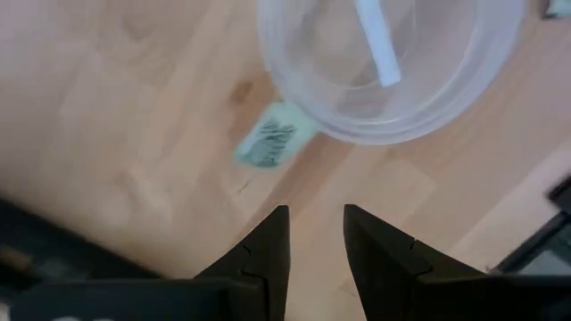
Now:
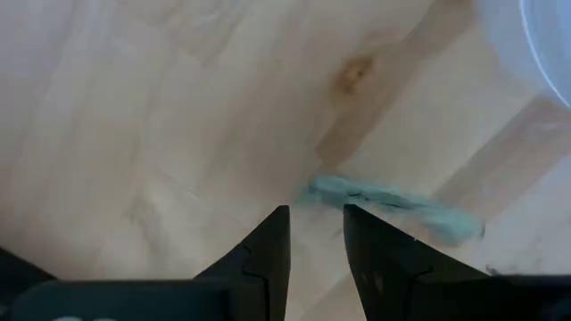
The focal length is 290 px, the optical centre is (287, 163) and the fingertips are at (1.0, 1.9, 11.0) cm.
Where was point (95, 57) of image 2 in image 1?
[93, 86]
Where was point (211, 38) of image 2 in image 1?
[161, 74]
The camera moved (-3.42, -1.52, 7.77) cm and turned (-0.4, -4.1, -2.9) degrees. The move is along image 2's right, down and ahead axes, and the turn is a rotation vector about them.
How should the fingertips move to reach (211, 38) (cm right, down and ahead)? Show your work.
In image 1: (161, 74)
Lens distortion: small
Corrected for the turn = (161, 74) rotated by (0.4, 4.1, 2.9) degrees = (189, 69)
Disparity in y = 69 - 38 = 31 px
Pixels from centre = 69 - 163 = -94 px
Depth = (focal length * move down - pixels from centre * move ahead) / disparity = (290 * (-1.52) - (-94) * 7.77) / 31 = (-440.8 - (-730.38)) / 31 = 289.58 / 31 = 9.3 cm
Right of the camera = (x - centre x) * depth / focal length = (211 - 287) * 9.3 / 290 = -2.4 cm
Down from the camera = (y - centre y) * depth / focal length = (38 - 163) * 9.3 / 290 = -4.0 cm
From the fingertips = (right, down, depth) - fingertips = (-2.4, -4.0, 9.3) - (1.0, 1.9, 11.0) = (-3.4, -5.9, -1.7) cm
Between the fingers? no
